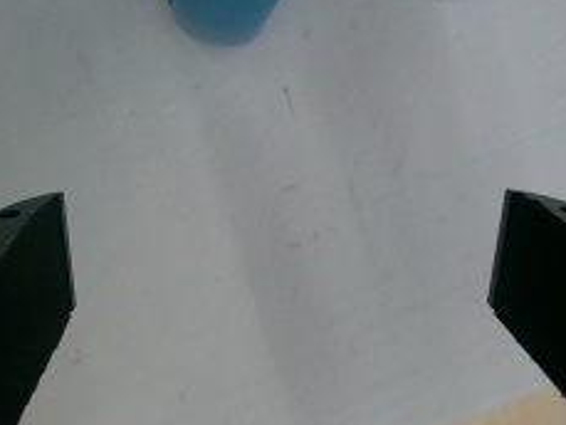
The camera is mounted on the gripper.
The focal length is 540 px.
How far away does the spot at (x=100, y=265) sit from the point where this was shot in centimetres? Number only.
24.2

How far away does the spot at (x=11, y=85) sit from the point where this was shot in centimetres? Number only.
22.4

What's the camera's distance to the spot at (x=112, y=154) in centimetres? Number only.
23.5

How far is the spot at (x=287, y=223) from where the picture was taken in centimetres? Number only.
25.3

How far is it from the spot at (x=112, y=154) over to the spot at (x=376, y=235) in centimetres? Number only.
12.8

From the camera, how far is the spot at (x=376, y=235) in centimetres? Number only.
26.0

